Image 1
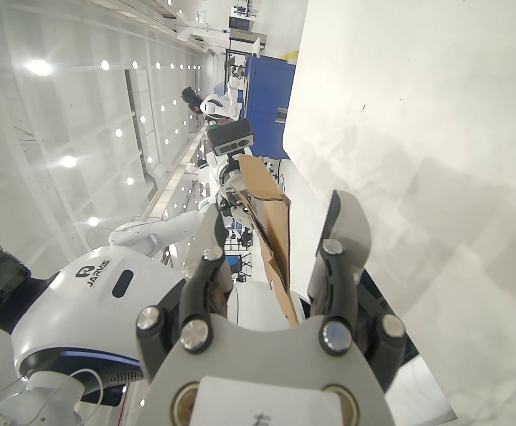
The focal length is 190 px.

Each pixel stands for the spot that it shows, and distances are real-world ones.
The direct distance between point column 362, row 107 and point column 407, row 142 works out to 12 centimeters.
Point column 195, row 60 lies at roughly 670 centimeters from the camera.
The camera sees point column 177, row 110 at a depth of 676 centimeters.
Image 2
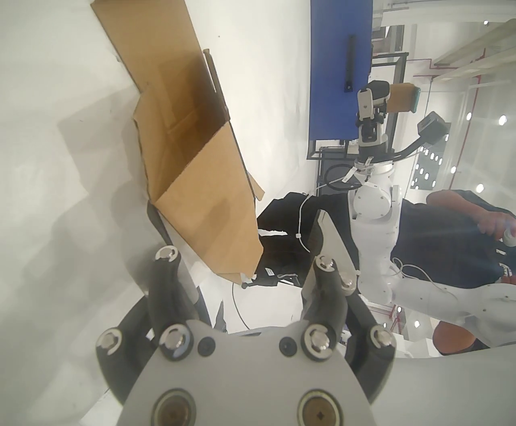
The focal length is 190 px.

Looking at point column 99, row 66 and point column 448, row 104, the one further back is point column 448, row 104.
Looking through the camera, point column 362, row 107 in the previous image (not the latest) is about 32 centimeters away.
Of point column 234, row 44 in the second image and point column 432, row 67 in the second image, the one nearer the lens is point column 234, row 44 in the second image.
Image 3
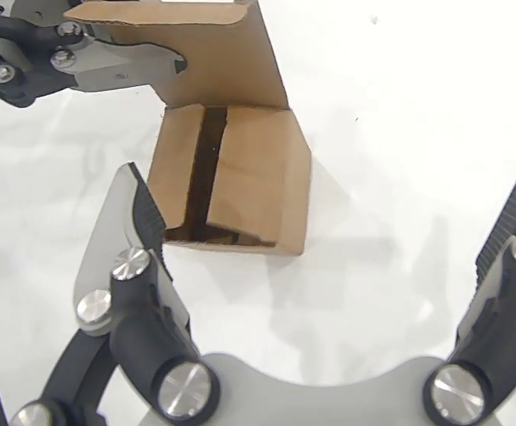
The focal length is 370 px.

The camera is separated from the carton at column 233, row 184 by 20 centimeters.
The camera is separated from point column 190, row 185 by 21 centimeters.
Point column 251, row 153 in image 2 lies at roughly 27 centimeters from the camera.
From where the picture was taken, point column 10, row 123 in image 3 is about 37 centimeters away.
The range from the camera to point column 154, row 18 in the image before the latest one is 12 centimeters.
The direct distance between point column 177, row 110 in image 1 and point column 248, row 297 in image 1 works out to 787 centimeters.
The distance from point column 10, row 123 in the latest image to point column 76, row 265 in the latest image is 17 centimeters.
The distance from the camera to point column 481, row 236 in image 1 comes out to 16 centimeters.
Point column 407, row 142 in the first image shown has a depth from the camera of 24 centimeters.
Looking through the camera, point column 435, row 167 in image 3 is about 26 centimeters away.
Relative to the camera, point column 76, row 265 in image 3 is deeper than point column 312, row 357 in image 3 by 6 centimeters.
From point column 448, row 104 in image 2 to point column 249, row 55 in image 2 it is 848 centimeters.
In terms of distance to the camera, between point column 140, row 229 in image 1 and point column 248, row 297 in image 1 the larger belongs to point column 140, row 229 in image 1.
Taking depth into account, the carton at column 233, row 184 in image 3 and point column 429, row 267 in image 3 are 15 centimeters apart.
